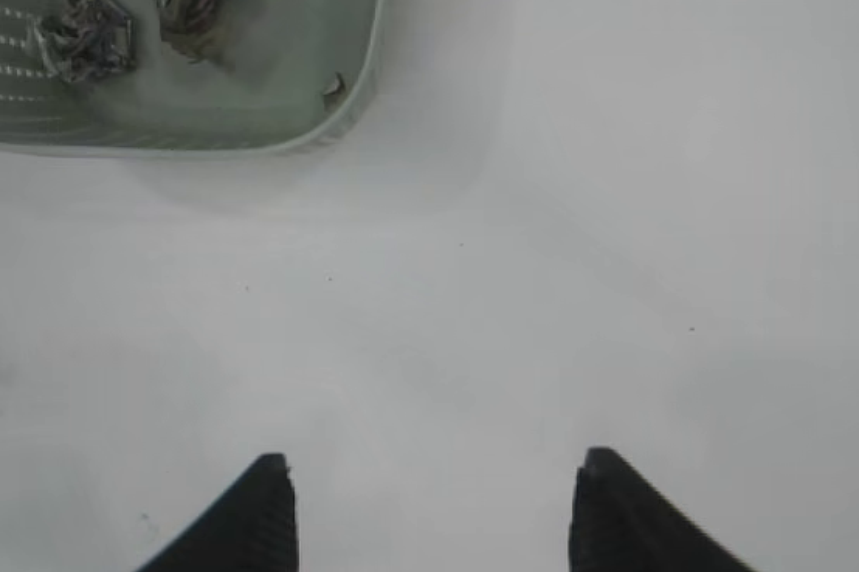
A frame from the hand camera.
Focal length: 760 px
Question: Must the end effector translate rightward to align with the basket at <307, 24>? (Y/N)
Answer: N

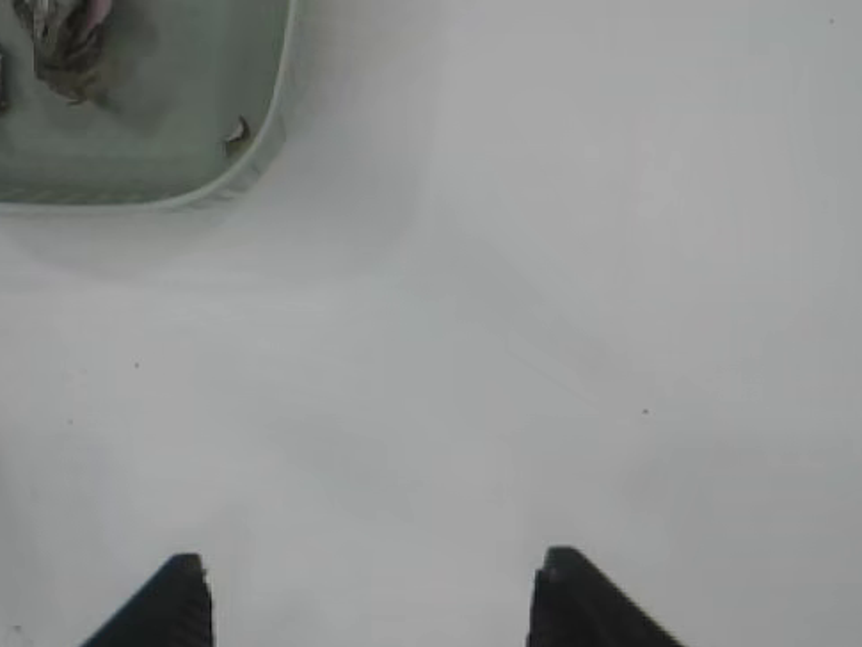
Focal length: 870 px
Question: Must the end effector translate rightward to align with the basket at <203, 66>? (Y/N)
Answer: N

